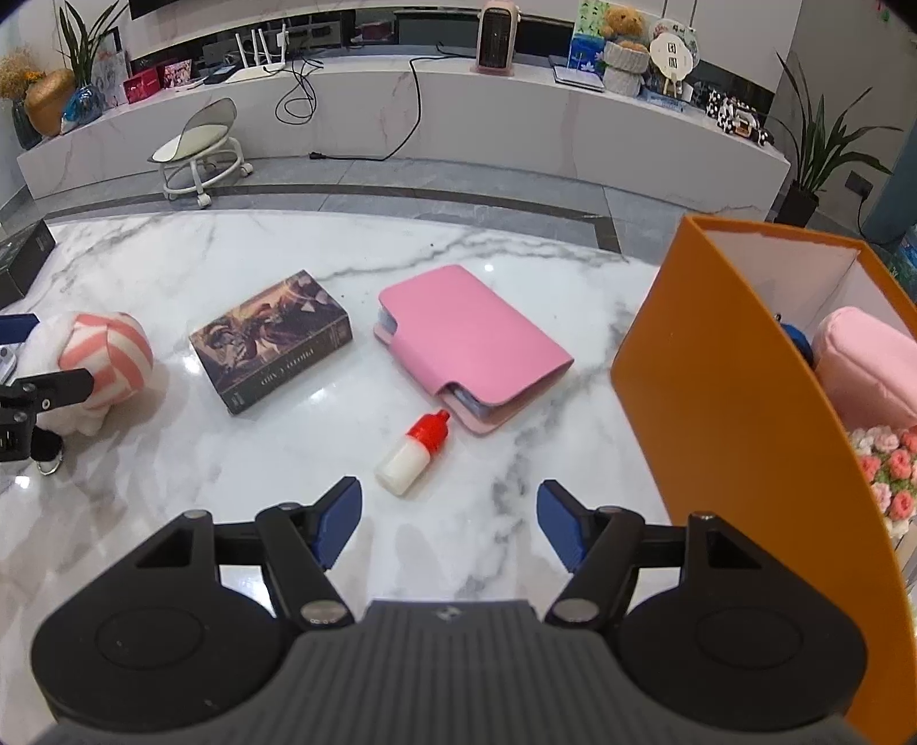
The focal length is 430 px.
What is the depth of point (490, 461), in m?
0.218
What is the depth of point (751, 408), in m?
0.139
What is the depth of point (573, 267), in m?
0.311
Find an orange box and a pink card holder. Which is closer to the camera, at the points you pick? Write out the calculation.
Orange box: pixel (737, 428), depth: about 14.7 cm
Pink card holder: pixel (457, 334), depth: about 23.5 cm
Compare the depths: 14.7 < 23.5
Closer to the camera: orange box
